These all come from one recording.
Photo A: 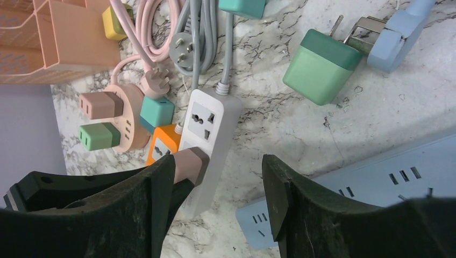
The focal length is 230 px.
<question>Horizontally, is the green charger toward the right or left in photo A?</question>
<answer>Right</answer>
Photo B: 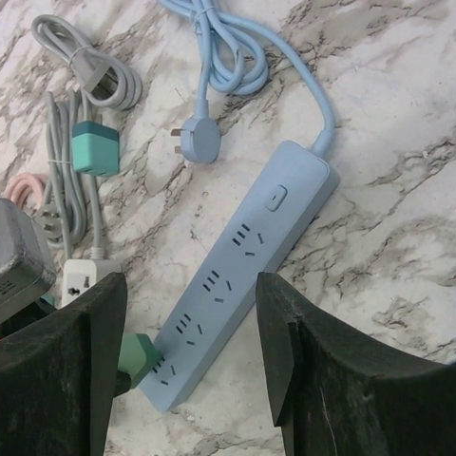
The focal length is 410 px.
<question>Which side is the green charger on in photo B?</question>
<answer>Left</answer>
